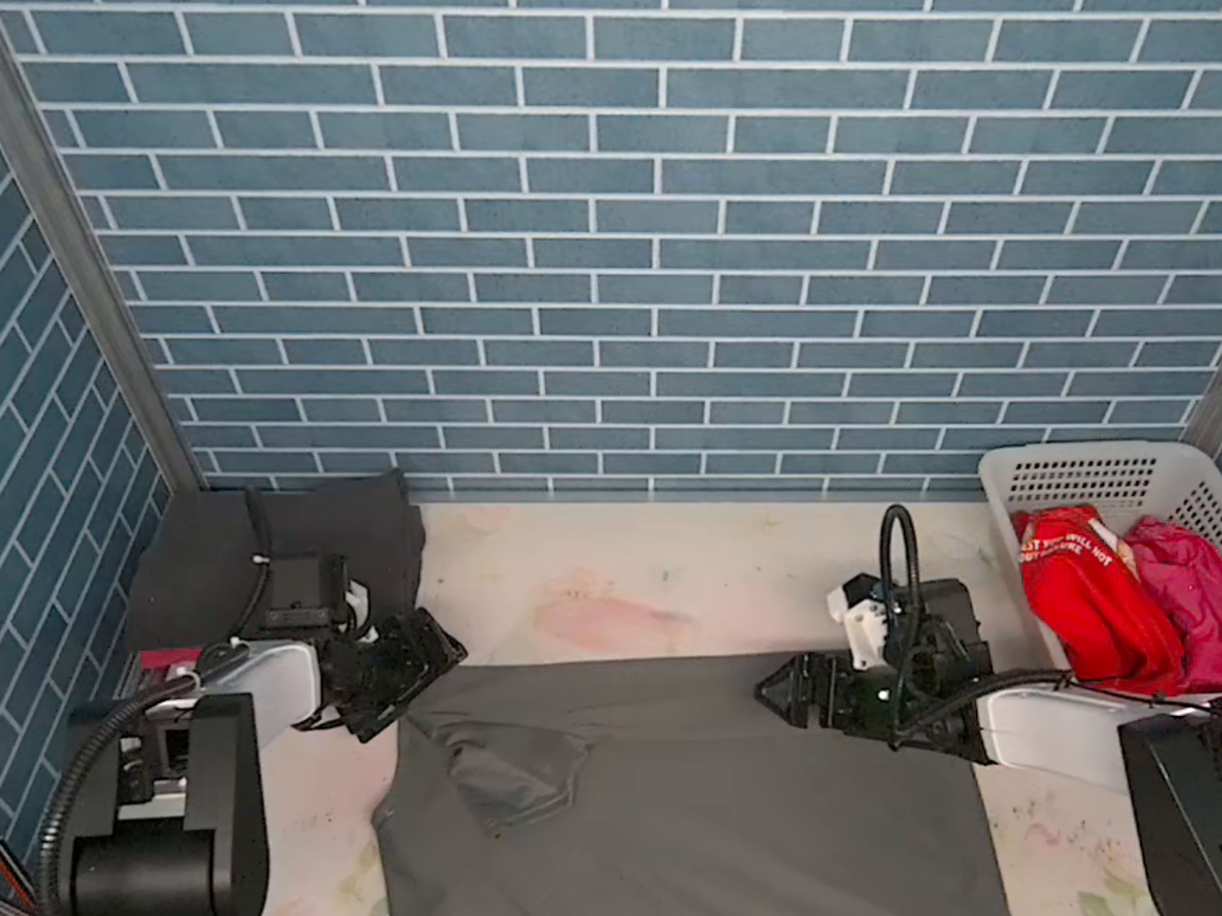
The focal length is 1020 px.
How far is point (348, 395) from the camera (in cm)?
115.9
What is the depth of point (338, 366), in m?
1.12
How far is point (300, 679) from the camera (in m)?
0.72
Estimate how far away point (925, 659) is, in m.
0.82
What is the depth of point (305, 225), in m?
1.00
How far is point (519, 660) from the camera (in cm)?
109.0
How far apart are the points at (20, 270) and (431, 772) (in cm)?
59.9
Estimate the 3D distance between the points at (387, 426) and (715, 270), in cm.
42.4
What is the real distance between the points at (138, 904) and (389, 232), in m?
0.70
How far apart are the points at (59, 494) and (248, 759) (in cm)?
58.9
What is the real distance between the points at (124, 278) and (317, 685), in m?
0.56
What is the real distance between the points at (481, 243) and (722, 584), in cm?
44.2
